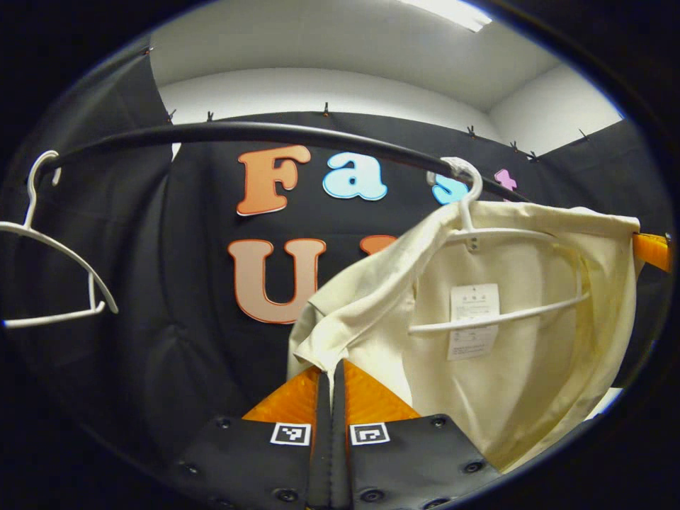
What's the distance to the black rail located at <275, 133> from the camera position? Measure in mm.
I'd estimate 154 millimeters.

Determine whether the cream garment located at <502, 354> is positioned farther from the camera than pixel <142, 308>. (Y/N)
N

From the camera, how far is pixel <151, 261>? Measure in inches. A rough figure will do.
Its depth is about 23 inches.

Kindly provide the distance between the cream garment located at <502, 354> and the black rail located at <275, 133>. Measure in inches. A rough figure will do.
Somewhere around 13 inches.

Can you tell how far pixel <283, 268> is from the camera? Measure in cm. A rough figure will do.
Pixel <283, 268> sits about 70 centimeters away.

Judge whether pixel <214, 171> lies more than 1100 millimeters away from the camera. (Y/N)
N

